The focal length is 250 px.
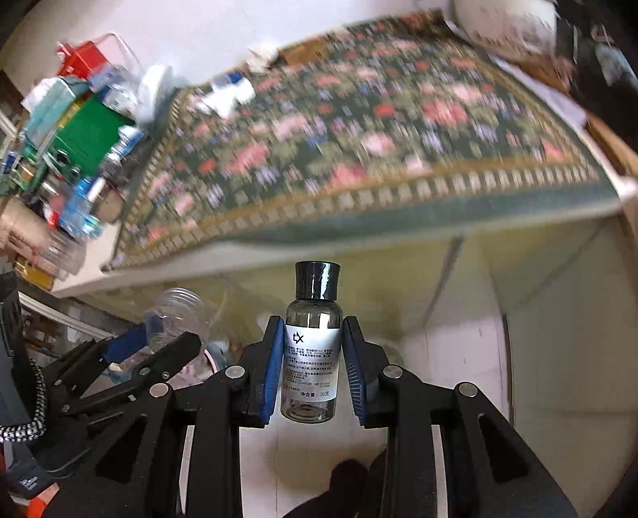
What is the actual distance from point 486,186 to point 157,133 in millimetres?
558

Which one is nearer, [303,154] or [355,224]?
[355,224]

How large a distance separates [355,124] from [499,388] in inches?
37.65

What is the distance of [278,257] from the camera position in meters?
0.25

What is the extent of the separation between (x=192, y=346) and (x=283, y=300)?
309 mm

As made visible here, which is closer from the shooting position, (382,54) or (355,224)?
(355,224)

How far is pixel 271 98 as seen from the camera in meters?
0.37

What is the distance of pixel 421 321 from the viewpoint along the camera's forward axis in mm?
669

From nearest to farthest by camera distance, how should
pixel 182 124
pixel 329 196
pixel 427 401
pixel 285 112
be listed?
pixel 427 401 → pixel 329 196 → pixel 285 112 → pixel 182 124

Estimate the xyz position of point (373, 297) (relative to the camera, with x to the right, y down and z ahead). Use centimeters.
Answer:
(9.7, 6.8, 43.8)

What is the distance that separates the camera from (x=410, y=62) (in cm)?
32.0

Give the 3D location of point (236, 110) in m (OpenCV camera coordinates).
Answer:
(-0.153, -0.282, 0.396)

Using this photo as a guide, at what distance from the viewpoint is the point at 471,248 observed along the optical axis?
27.6 centimetres

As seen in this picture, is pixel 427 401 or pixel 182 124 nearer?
pixel 427 401

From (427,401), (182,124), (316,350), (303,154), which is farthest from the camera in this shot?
(182,124)

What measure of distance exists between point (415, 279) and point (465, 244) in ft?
0.38

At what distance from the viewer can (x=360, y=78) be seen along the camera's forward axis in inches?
12.75

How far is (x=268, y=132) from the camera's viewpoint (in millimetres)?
314

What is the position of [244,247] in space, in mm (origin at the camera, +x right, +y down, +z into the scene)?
(-73, -11, 238)

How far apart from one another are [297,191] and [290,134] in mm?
111

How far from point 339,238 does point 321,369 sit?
123 millimetres

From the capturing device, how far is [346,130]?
0.26 metres

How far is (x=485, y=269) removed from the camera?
13.32 inches
